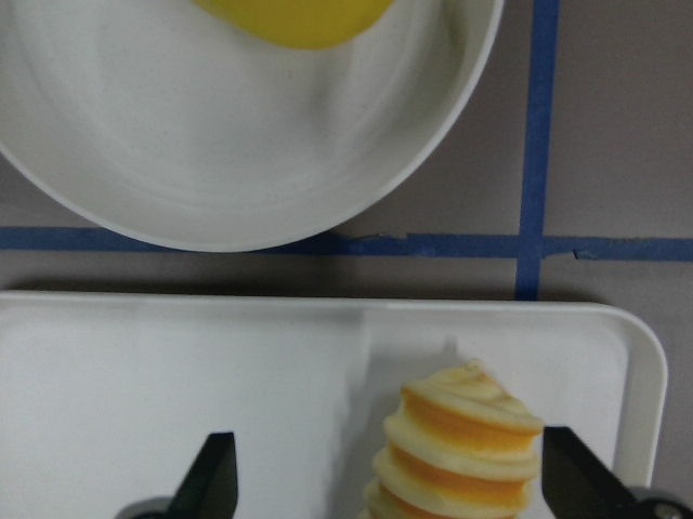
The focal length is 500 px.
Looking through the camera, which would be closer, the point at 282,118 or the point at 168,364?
the point at 282,118

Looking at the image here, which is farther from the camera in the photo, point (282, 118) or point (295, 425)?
point (295, 425)

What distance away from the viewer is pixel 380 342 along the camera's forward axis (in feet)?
0.720

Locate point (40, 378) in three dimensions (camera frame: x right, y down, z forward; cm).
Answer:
(-13.7, 5.3, 22.3)

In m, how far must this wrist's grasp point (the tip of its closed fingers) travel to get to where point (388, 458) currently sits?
0.046

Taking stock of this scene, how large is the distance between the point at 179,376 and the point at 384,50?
162mm

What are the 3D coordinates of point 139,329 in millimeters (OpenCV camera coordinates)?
(-91, 30, 218)

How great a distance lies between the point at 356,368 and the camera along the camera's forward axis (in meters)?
0.222

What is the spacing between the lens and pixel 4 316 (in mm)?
217

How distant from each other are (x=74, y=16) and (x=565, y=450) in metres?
0.224

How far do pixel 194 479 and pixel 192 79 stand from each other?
14.8 cm

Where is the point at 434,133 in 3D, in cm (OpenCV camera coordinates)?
(3.0, -4.4, 17.4)

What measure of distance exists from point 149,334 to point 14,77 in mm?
113

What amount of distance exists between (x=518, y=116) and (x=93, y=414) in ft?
0.736

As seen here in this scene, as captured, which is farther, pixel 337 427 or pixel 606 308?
pixel 337 427

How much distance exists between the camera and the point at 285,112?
0.199m

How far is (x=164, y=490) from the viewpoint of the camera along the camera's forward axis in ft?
0.764

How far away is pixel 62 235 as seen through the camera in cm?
21.3

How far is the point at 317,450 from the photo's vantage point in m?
0.229

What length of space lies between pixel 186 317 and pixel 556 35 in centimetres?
19.0

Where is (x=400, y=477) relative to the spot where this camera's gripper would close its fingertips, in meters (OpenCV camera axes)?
(0.008, 0.026, 0.032)

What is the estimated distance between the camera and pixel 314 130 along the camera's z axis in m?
0.200

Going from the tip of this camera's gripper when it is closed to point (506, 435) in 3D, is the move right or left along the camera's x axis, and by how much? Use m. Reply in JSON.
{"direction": "right", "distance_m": 0.047}

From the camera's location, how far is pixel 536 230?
0.694 ft

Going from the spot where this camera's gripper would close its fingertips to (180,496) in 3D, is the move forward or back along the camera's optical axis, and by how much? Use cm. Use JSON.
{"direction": "back", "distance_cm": 4.9}
